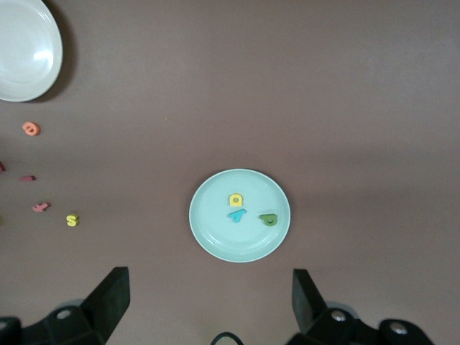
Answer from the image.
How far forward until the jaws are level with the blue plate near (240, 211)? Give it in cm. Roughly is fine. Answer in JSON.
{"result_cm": 39}
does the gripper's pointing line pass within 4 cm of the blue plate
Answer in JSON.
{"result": false}
